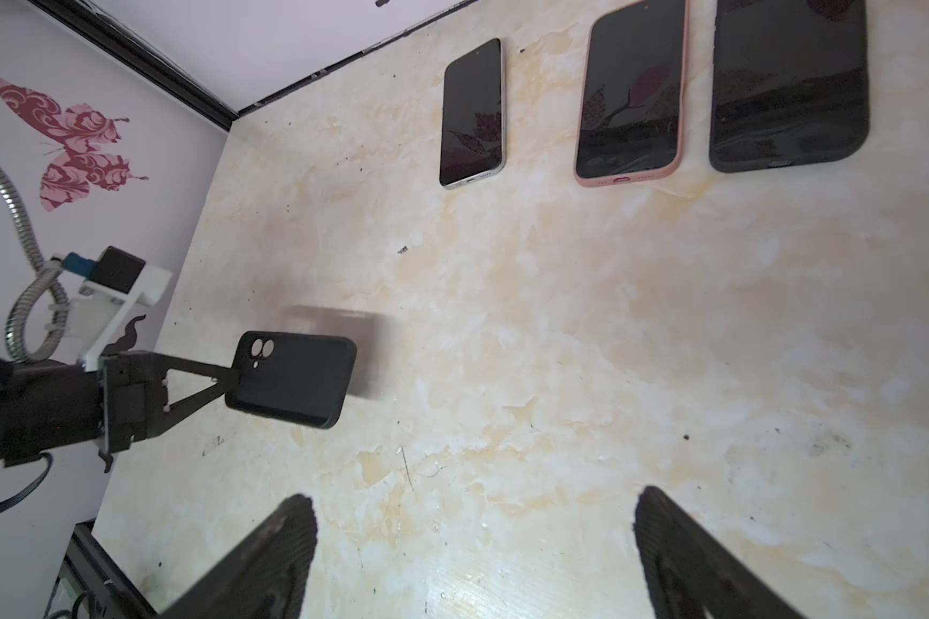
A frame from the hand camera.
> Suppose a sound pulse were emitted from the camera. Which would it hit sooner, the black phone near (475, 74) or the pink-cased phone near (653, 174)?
the pink-cased phone
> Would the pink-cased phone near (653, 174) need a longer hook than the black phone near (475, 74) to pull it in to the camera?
no
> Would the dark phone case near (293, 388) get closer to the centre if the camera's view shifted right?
no
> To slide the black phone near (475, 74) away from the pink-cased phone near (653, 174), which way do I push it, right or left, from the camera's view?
left
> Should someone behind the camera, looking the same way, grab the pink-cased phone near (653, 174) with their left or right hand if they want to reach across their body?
left
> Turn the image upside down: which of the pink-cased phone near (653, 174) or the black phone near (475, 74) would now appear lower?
the black phone
